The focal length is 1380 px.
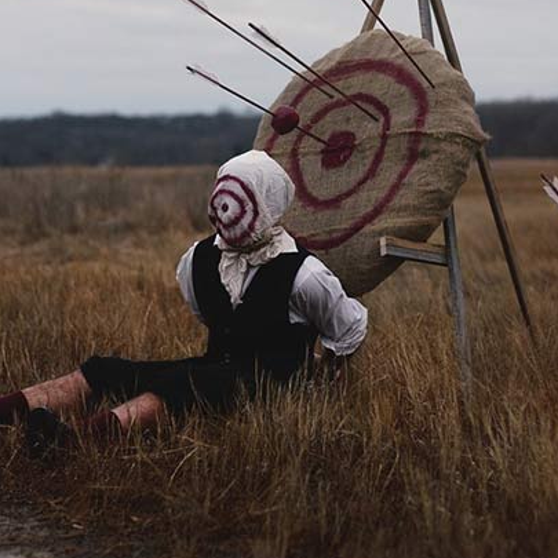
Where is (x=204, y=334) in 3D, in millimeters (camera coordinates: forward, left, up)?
(7472, 403, -299)

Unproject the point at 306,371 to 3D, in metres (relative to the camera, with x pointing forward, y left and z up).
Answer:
(5.62, -0.11, -0.38)

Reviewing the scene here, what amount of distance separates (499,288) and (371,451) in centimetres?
553

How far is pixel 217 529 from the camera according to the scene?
453cm

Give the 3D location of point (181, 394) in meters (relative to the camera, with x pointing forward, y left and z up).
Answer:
(5.43, 0.39, -0.46)

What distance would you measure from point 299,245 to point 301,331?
1.51 feet

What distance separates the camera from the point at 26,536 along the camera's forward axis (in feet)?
15.1

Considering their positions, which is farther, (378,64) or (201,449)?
(378,64)

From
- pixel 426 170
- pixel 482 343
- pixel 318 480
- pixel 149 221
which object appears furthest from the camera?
pixel 149 221

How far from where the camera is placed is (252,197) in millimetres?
5328

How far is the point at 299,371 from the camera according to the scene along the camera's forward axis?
220 inches

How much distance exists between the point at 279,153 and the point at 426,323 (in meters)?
2.15

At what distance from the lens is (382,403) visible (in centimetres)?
536

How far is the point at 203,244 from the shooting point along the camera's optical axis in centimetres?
570

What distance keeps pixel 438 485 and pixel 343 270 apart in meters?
1.47

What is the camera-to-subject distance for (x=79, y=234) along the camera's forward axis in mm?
15605

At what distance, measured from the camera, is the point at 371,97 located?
19.7 ft

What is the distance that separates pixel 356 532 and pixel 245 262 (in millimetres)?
1484

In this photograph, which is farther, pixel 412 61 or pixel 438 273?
pixel 438 273

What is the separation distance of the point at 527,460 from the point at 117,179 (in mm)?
15389

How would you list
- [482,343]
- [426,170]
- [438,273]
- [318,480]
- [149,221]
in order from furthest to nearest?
[149,221] > [438,273] > [482,343] > [426,170] > [318,480]

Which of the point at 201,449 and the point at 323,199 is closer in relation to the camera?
the point at 201,449

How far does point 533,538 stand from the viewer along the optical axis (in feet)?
13.2
